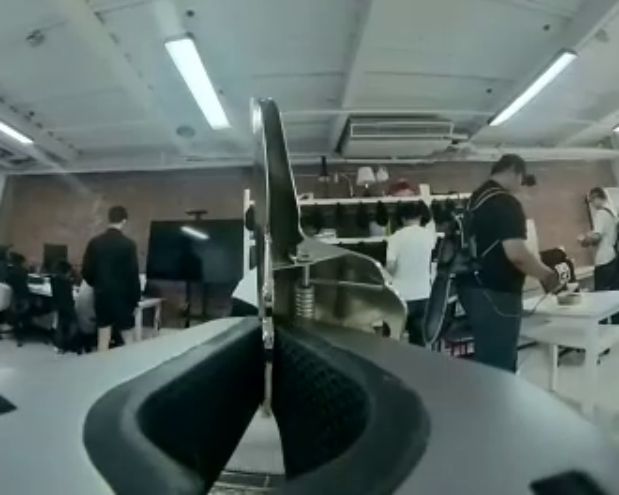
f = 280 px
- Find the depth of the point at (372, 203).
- Approx. 3.05 metres.
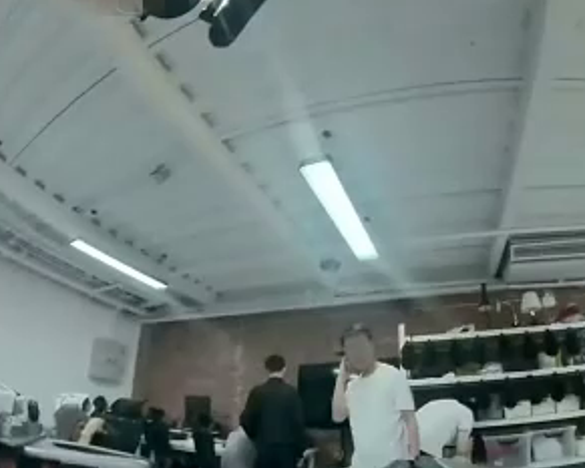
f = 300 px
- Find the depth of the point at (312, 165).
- Approx. 1.87 metres.
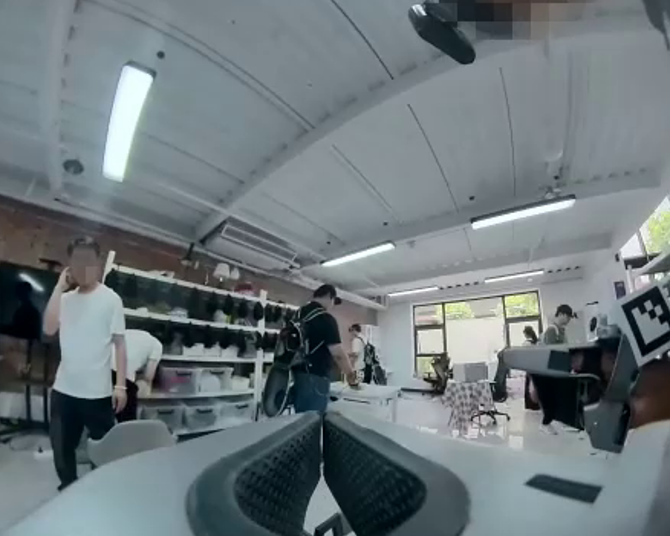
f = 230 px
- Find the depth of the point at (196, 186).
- Approx. 2.39 metres.
